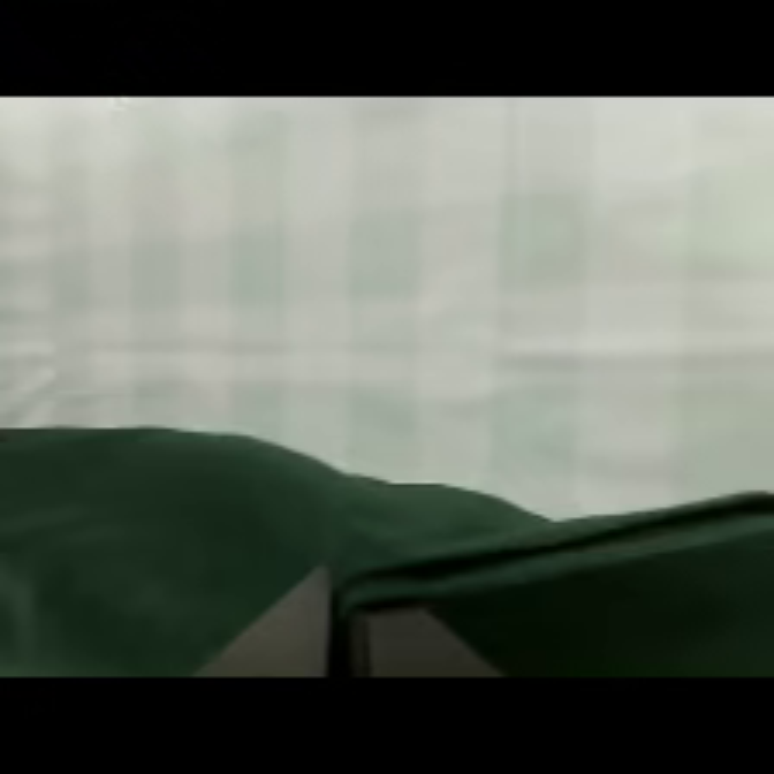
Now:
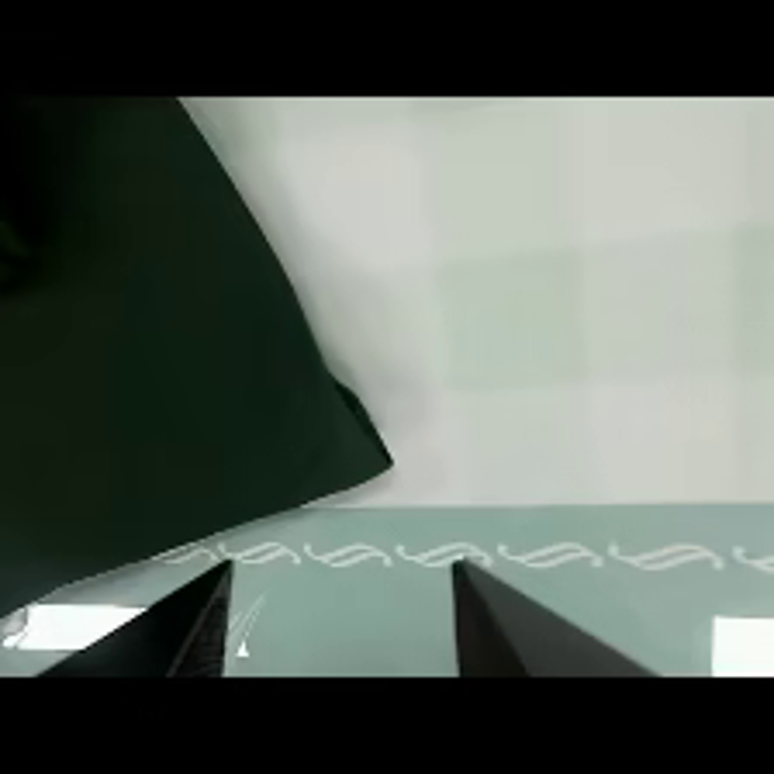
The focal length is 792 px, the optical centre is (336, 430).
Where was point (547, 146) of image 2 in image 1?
out of view
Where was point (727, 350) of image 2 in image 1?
out of view
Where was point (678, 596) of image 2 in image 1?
out of view
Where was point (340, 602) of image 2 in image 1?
out of view
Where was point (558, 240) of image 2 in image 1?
out of view
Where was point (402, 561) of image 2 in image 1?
out of view
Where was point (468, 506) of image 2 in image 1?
out of view
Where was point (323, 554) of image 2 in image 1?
out of view
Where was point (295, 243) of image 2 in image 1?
out of view
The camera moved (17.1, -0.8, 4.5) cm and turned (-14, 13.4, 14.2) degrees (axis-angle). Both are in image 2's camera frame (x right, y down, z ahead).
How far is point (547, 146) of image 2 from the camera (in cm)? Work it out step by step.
Match in image 1: out of view, so can't triangulate
Depth ≈ 22.0 cm
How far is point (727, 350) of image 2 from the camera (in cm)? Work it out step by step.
Match in image 1: out of view, so can't triangulate
Depth ≈ 22.7 cm
